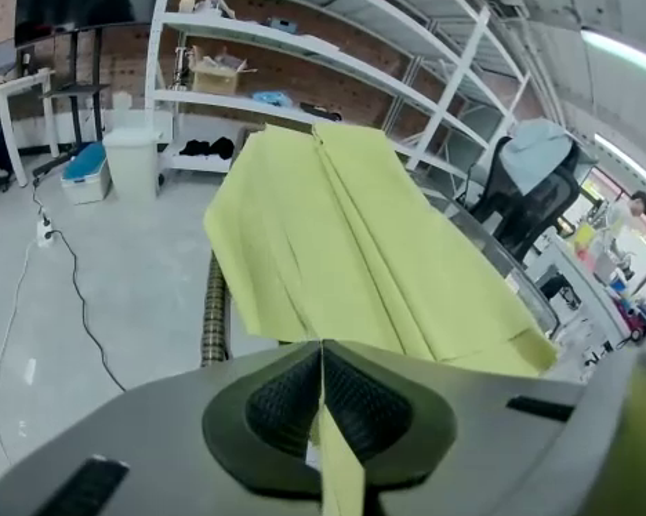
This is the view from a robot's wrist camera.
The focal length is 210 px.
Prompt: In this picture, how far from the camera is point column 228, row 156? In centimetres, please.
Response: It's roughly 125.6 centimetres from the lens.

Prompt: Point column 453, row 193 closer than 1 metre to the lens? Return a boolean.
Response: false

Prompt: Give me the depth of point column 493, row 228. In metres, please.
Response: It's 0.916 metres away.

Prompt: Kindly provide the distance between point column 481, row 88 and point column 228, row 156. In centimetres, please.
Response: Looks like 220.9 centimetres.

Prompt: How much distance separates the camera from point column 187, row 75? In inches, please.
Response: Roughly 30.5 inches.

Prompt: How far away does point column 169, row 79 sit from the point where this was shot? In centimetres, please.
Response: 78.3 centimetres.

